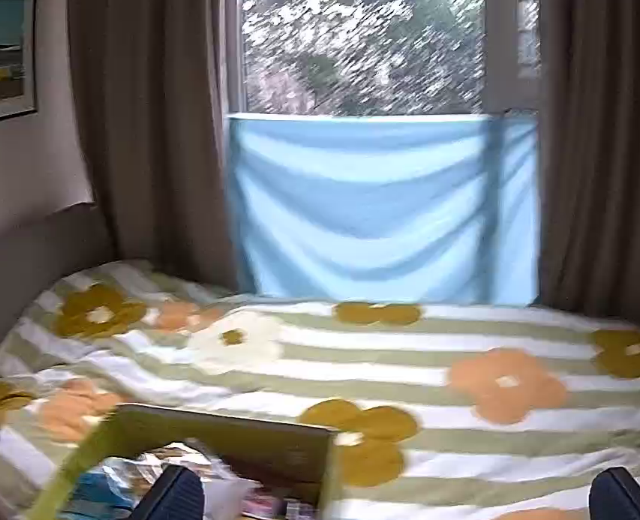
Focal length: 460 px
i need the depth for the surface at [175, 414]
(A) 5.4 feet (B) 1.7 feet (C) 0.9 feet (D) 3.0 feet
(B) 1.7 feet
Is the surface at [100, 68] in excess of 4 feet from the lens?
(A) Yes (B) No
(A) Yes
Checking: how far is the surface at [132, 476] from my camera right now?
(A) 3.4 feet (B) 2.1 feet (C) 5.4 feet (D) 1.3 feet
(D) 1.3 feet
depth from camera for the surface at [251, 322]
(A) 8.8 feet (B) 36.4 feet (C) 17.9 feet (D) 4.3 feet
(D) 4.3 feet
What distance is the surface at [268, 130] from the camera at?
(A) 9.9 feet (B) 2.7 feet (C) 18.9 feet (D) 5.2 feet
(D) 5.2 feet
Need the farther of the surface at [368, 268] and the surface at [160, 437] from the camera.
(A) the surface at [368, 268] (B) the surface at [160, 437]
(A) the surface at [368, 268]
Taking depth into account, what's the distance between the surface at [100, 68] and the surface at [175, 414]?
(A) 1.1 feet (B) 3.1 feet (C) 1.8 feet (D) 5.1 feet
(D) 5.1 feet
